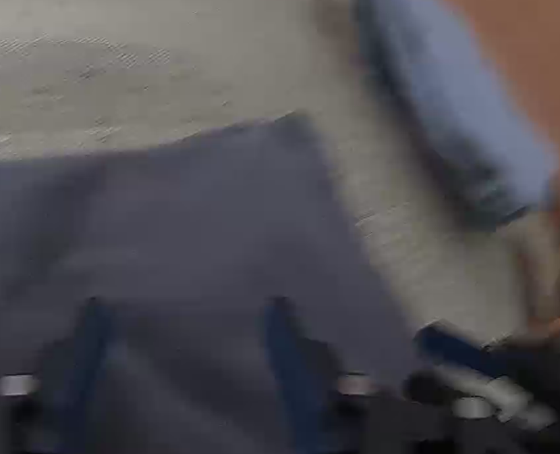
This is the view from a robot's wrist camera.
Operator: Calculate the distance from the spot at (211, 18) to the spot at (95, 200). (Unit: centimetres) No need to be exact. Reply in plain English.
Robot: Straight line: 24 centimetres.
Operator: Is the spot at (49, 177) more than 40 centimetres from where the picture was taken? Write 1 for yes and 0 for no.
Robot: 0
Operator: How far is the spot at (47, 190) from where the picture was taken? (Unit: centimetres) No need to be exact. Reply in plain English.
Robot: About 16 centimetres.
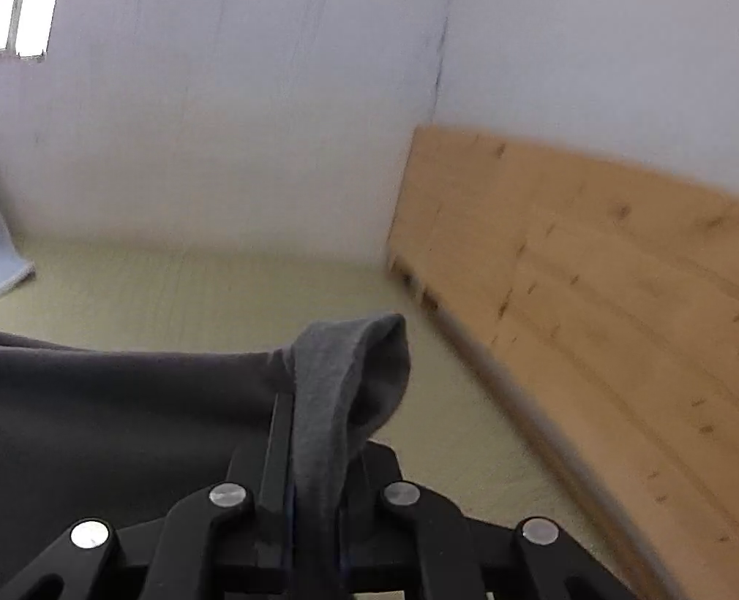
Operator: Calculate the distance from the spot at (51, 180) to the spot at (544, 310). (Unit: centimetres) No need to be exact. Reply in plain English.
Robot: Straight line: 124 centimetres.
Operator: Is the spot at (208, 295) more than 70 centimetres from where the picture was taken? Write 1 for yes and 0 for no.
Robot: 1
Operator: How far is the spot at (569, 330) from where the picture was taken? (Unit: centimetres) No need to be exact. Reply in plain English.
Robot: About 60 centimetres.
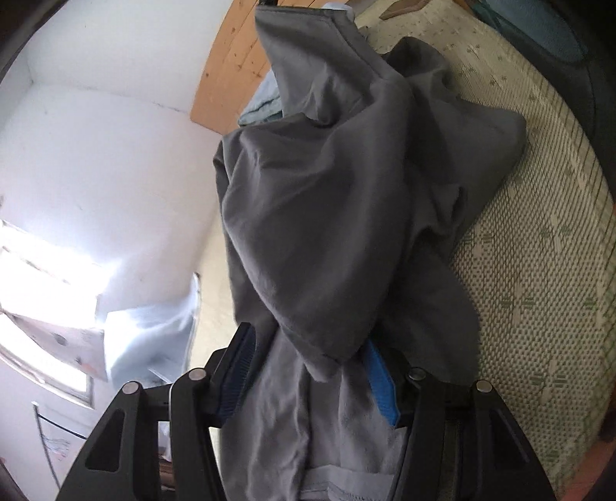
Operator: Calculate the distance from the spot at (452, 323) to the spot at (143, 368). (Unit: centimetres) No need to be exact. Reply in plain English.
Robot: Straight line: 117 centimetres.
Operator: Is the spot at (103, 258) more than 160 centimetres from where the picture was taken? Write 1 for yes and 0 for no.
Robot: 0
Operator: How far is the spot at (195, 247) from where the picture was taken? (Unit: centimetres) No need to be exact. Reply in plain English.
Robot: About 128 centimetres.
